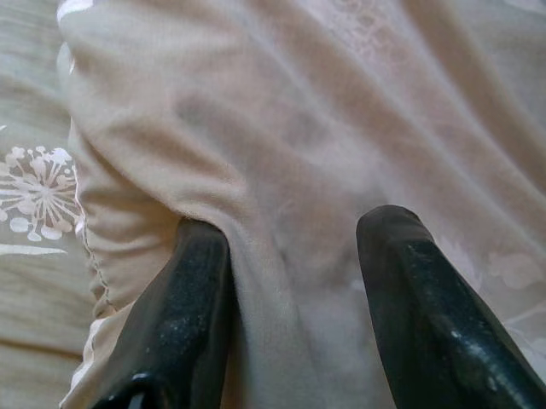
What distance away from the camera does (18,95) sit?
207 millimetres

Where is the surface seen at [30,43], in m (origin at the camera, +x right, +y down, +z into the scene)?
(-0.161, -0.107, 0.218)

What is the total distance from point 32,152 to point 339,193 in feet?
0.62

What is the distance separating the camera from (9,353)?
0.565ft

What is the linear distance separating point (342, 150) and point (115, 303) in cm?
9.5

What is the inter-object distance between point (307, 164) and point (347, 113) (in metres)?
0.04

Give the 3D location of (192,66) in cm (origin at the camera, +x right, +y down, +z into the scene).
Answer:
(-2.8, -4.6, 11.1)

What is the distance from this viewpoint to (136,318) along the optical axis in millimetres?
61

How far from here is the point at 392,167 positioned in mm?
141

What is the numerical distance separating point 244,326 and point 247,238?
0.02m

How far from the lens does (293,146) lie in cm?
11.8

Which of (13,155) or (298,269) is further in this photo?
(13,155)

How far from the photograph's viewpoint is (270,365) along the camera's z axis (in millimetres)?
75

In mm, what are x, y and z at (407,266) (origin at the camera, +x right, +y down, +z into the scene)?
(26, 12, 68)

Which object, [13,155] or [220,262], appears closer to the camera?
[220,262]

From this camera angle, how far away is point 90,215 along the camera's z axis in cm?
10.8

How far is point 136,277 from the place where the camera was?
10.5 centimetres

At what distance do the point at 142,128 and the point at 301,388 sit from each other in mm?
80

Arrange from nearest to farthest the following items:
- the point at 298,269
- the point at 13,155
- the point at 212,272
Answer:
the point at 212,272 < the point at 298,269 < the point at 13,155

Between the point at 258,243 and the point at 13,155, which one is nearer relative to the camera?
the point at 258,243

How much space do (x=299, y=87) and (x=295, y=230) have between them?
59 mm

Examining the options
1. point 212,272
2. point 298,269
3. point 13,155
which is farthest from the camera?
point 13,155

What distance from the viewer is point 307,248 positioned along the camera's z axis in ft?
0.36
